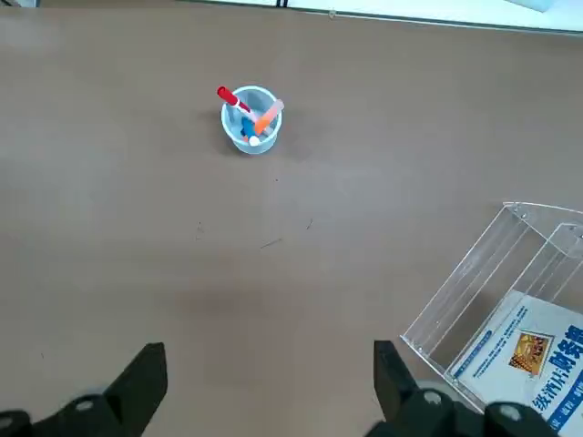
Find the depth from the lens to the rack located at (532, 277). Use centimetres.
64.3 cm
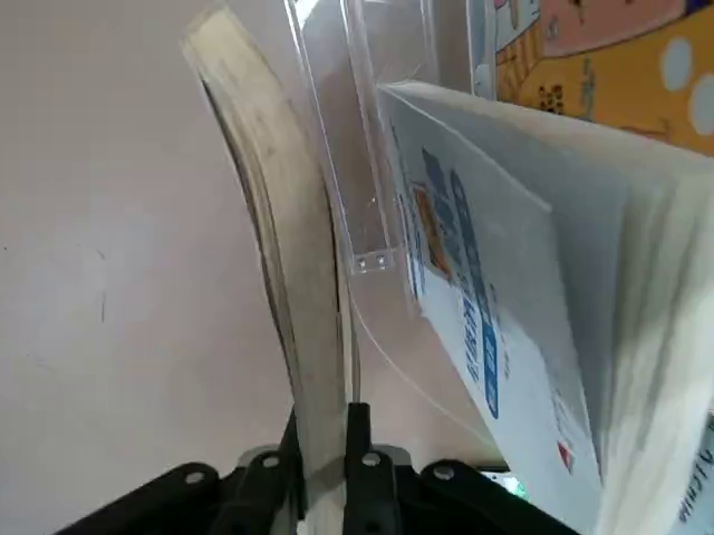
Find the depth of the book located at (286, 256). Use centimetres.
11.1 cm
